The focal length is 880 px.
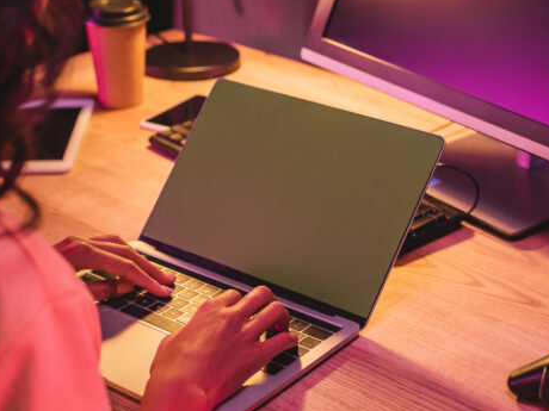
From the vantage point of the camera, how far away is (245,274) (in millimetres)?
949

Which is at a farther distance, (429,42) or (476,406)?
(429,42)

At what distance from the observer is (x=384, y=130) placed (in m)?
0.91

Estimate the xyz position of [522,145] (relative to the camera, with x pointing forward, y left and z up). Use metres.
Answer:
(1.03, -0.30, 0.07)

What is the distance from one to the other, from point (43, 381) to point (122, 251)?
1.36 feet

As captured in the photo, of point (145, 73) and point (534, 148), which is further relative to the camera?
point (145, 73)

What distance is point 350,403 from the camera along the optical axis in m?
0.79

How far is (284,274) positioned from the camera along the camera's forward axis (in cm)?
93

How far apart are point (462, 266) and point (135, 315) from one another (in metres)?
0.36

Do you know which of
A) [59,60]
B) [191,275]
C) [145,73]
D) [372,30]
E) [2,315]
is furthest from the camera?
[145,73]

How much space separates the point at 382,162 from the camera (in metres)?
0.90

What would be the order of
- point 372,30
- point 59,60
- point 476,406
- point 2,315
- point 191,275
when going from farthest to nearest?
point 372,30, point 191,275, point 476,406, point 59,60, point 2,315

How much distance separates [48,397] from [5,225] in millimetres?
107

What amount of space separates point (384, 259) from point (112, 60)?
26.6 inches

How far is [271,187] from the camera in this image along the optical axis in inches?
37.7

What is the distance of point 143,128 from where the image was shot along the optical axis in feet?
4.43

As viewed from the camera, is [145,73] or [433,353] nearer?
[433,353]

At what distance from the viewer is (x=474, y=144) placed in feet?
4.04

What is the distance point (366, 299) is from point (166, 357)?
8.1 inches

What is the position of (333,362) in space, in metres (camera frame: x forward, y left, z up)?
(0.85, -0.06, -0.15)

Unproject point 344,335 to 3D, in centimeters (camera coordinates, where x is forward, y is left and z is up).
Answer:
(87, -7, -13)

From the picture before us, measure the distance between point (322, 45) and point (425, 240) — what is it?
0.38 m

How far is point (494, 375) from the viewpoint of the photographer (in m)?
0.82
